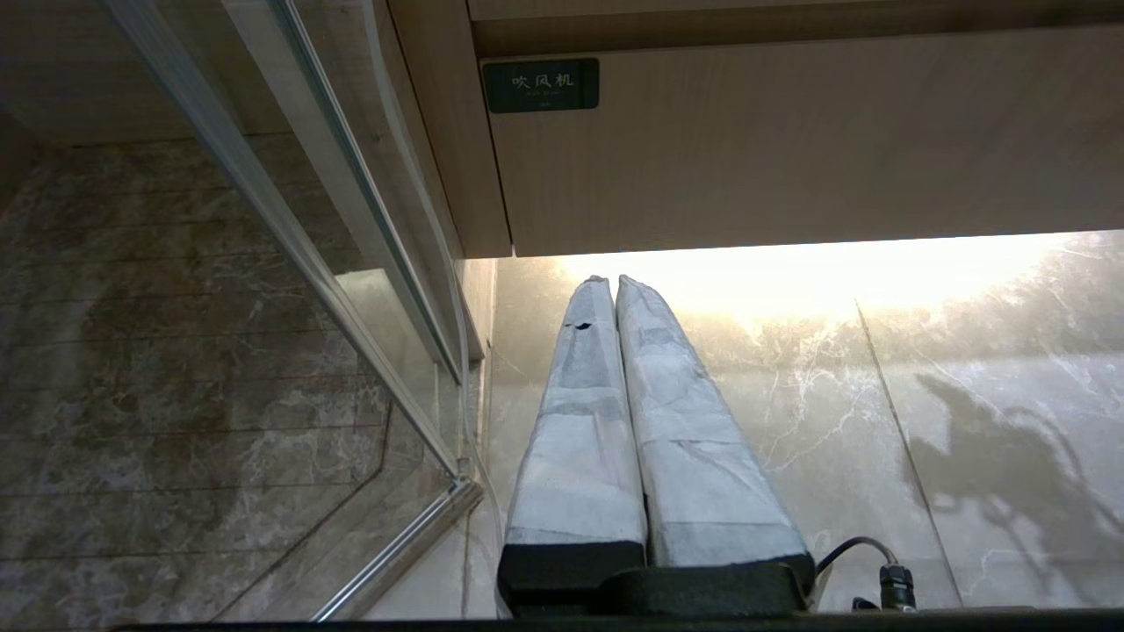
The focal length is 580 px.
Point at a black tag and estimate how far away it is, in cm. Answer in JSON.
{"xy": [529, 86], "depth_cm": 49.7}
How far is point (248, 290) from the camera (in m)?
0.911
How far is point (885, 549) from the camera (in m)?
0.702
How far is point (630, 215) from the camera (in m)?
0.642
